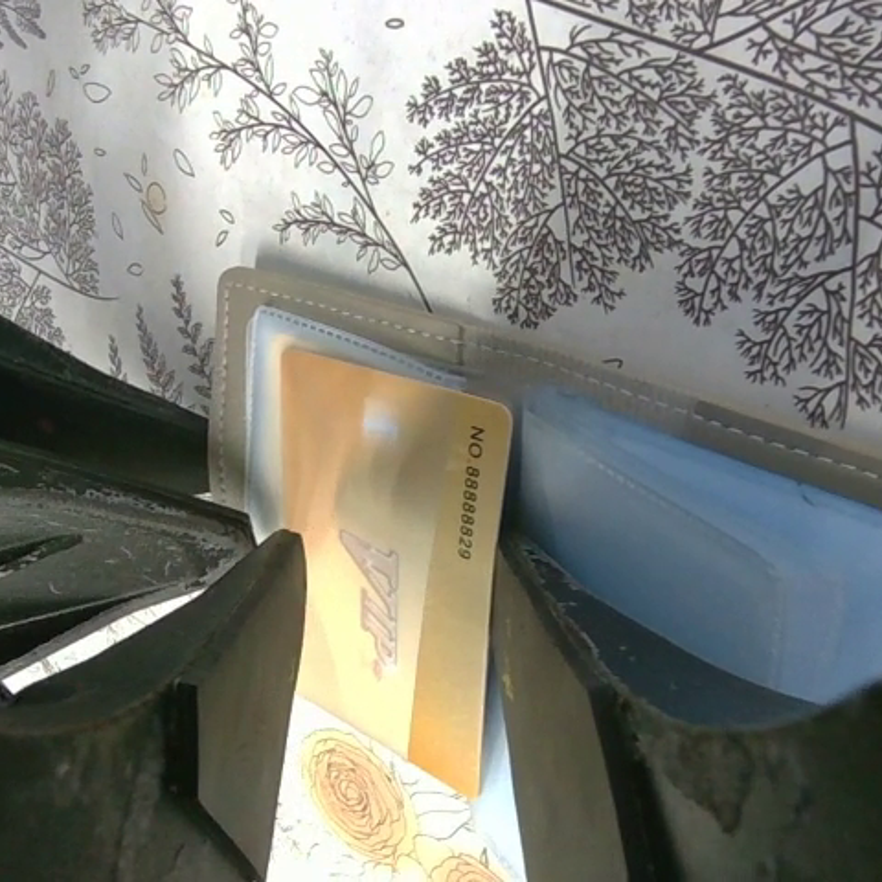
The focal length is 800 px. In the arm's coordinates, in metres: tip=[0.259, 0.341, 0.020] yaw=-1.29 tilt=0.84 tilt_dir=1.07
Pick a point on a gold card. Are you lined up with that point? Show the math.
Gold card: at (395, 445)
Going straight down, the gripper lands at: (405, 542)
Offset right in the picture ≈ -0.002 m
Offset up in the picture ≈ 0.018 m
Picture right, in the arm's axes = (cos(yaw), sin(yaw)) = (cos(-1.29), sin(-1.29)) = (0.277, -0.961)
Picture up, in the arm's axes = (-sin(yaw), cos(yaw)) = (0.961, 0.277)
Move = offset right × picture right + offset up × picture up = -0.002 × (0.277, -0.961) + 0.018 × (0.961, 0.277) = (0.017, 0.007) m
Goal = tip + move = (0.259, 0.341) + (0.017, 0.007) = (0.276, 0.348) m
Distance to move = √(0.017² + 0.007²) = 0.018 m
Lined up (within 0.02 m)? 0.018 < 0.02, so yes
